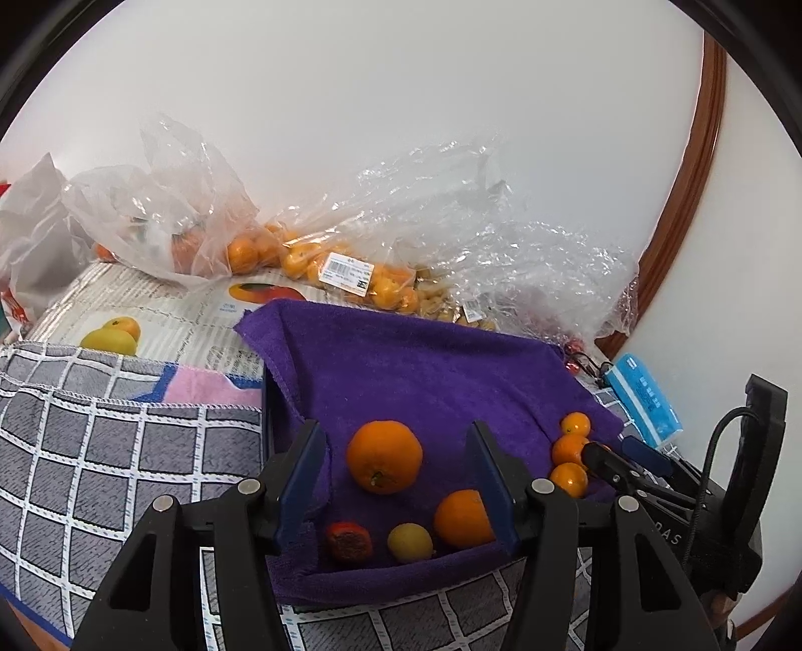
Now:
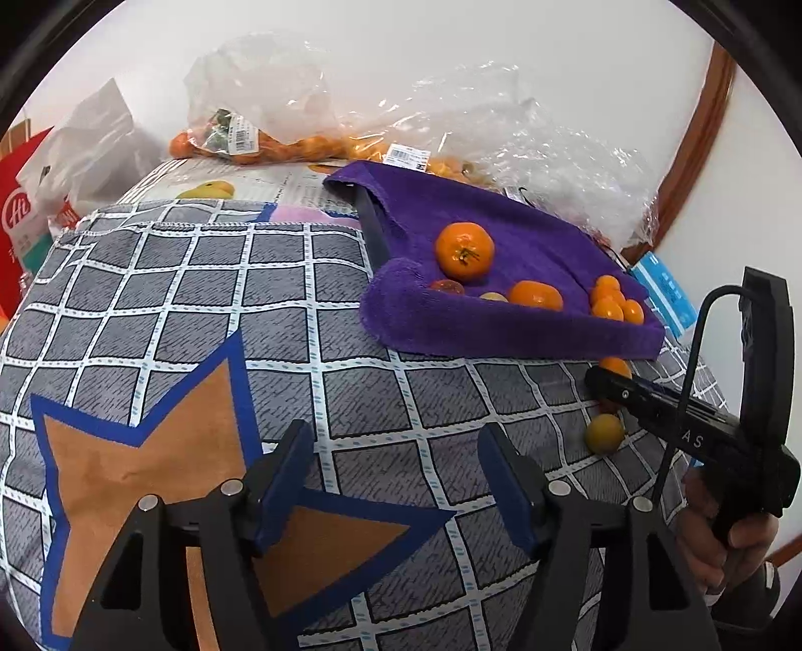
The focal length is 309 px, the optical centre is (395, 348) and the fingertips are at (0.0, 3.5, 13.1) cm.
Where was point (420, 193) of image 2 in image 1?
[351, 337]
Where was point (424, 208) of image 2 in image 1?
[353, 361]
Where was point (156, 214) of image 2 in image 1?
[59, 370]
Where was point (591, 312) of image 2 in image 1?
[550, 480]
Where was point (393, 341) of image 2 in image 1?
[282, 599]
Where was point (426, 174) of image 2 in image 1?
[361, 307]
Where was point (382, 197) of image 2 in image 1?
[284, 380]
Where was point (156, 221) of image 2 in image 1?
[56, 386]
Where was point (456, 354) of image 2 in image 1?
[359, 603]
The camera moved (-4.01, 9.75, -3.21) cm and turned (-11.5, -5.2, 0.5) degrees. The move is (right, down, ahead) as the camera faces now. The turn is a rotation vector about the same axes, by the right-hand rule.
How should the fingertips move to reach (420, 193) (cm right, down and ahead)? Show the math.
Same point in image 1: (351, 337)
Lens distortion: too large to triangulate
Estimated depth ~ 28.7 cm
Right of the camera ~ 2.6 cm
Down from the camera ~ -15.8 cm
Offset = (right, down, depth) - fingertips = (2.6, -15.8, 28.7) - (0.0, 3.5, 13.1) = (2.6, -19.3, 15.6) cm
Would the fingertips close on that exact spot? no
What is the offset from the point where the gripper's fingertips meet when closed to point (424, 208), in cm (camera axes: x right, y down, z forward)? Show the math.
Same point in image 1: (353, 361)
Lens distortion: too large to triangulate
Estimated depth ~ 28.7 cm
Right of the camera ~ 2.9 cm
Down from the camera ~ -14.1 cm
Offset = (right, down, depth) - fingertips = (2.9, -14.1, 28.7) - (0.0, 3.5, 13.1) = (2.9, -17.6, 15.6) cm
Would the fingertips close on that exact spot? no
